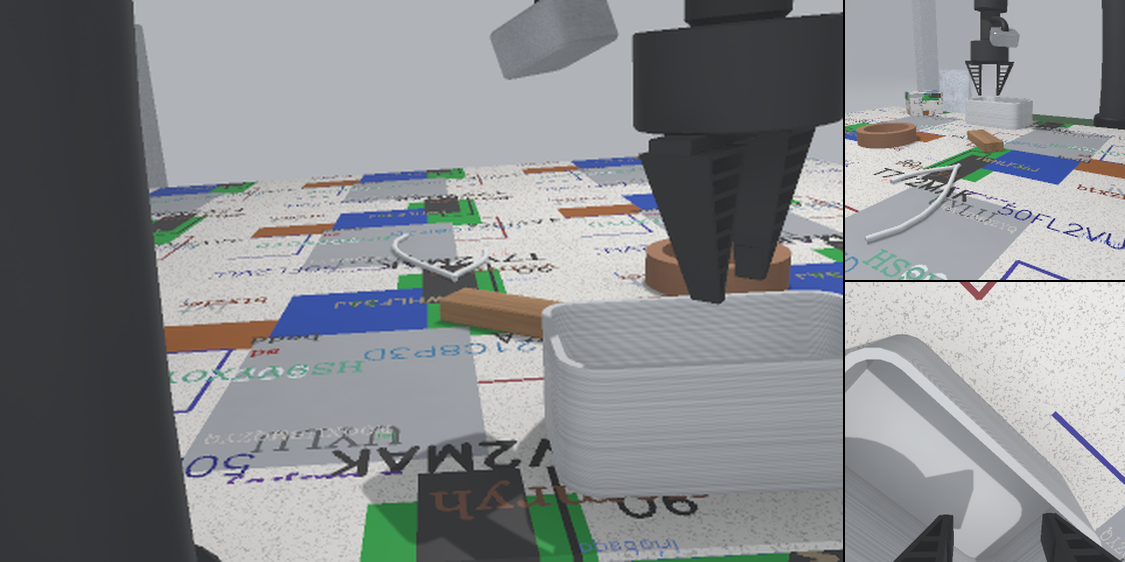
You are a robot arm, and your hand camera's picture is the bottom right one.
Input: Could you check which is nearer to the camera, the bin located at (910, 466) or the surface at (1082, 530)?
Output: The surface at (1082, 530)
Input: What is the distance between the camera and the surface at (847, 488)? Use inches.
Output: About 6.4 inches
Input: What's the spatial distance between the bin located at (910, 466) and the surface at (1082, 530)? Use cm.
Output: About 9.6 centimeters
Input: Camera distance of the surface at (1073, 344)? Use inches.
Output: About 6.4 inches
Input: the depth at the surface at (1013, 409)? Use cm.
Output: About 17.3 centimeters
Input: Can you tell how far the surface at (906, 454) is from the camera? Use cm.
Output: About 17.5 centimeters
